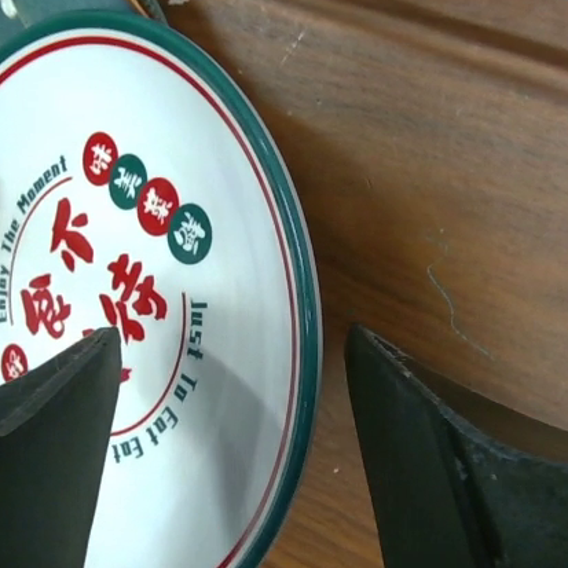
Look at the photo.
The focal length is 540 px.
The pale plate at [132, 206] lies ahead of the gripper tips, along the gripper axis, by 0.047 metres.
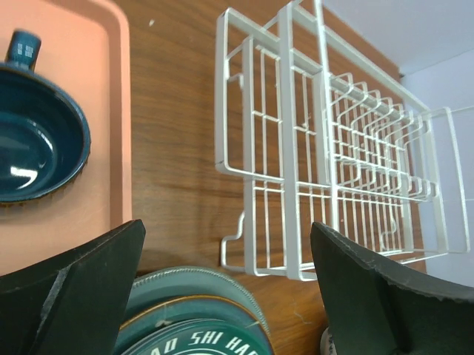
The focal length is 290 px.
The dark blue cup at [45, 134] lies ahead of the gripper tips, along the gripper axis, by 0.071 metres.
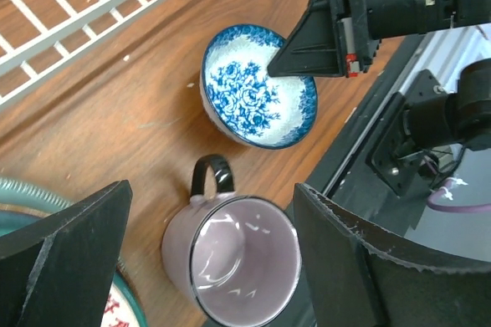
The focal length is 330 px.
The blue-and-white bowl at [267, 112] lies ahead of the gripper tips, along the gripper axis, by 0.152 metres.
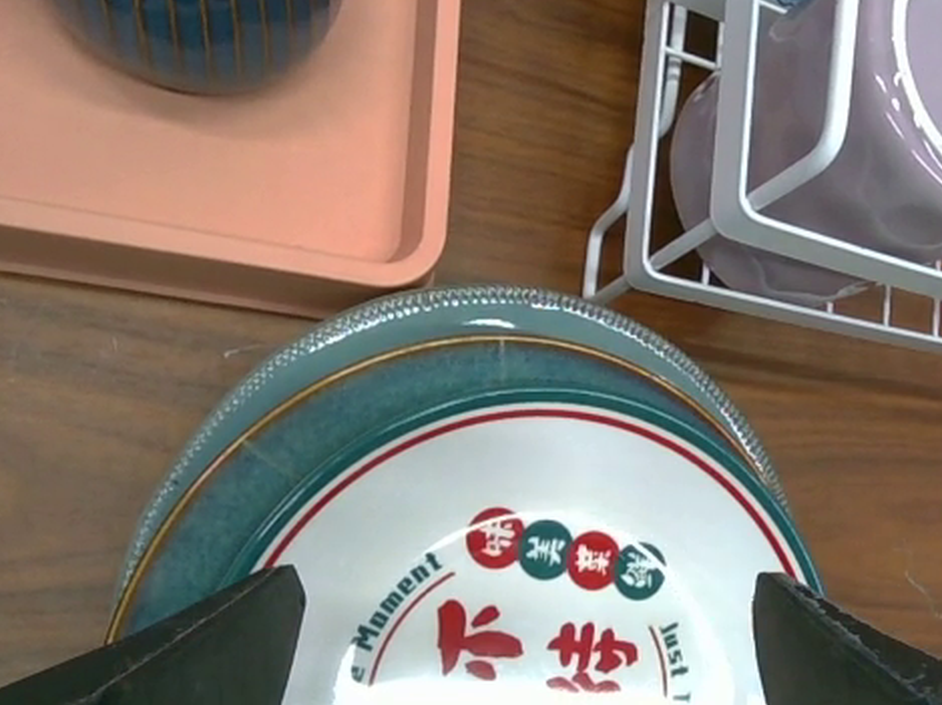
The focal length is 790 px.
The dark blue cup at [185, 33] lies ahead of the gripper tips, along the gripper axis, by 0.134 metres.
